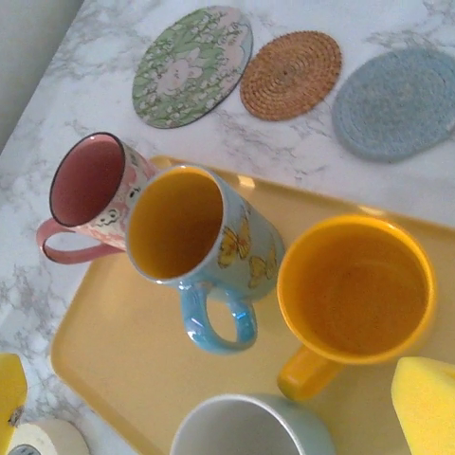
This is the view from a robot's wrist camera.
Trimming the picture strip by strip from its top, does the yellow cup near x=354, y=289 survive longer than the pink cup near x=93, y=185?
yes
From the camera, which is not to the left of the other, the blue butterfly cup near x=197, y=227 or the pink cup near x=93, y=185?
the blue butterfly cup
In this frame rotated by 180 degrees, is the blue butterfly cup near x=197, y=227 to the right or left of the pink cup near x=93, y=185?
left
Is the yellow cup near x=354, y=289 lost if only the right half of the frame is kept?
no
Which is horizontally closer to the image's right edge, the held cup near x=249, y=251 or the yellow cup near x=354, y=289?
the yellow cup
